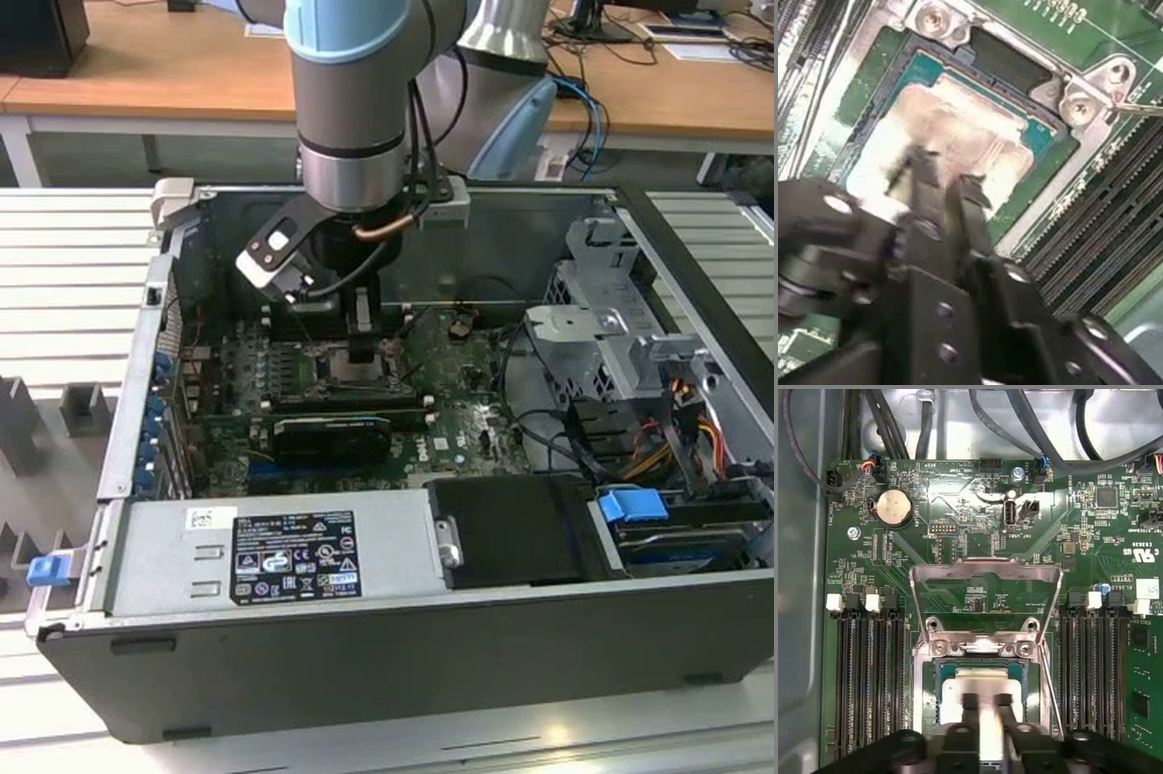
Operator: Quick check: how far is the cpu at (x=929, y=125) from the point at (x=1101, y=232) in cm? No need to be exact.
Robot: 7 centimeters.
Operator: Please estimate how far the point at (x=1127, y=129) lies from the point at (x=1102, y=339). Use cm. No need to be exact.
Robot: 7 centimeters.
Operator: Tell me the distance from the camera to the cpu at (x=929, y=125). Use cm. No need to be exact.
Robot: 16 centimeters.
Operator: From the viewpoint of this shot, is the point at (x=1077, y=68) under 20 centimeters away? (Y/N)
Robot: Y.
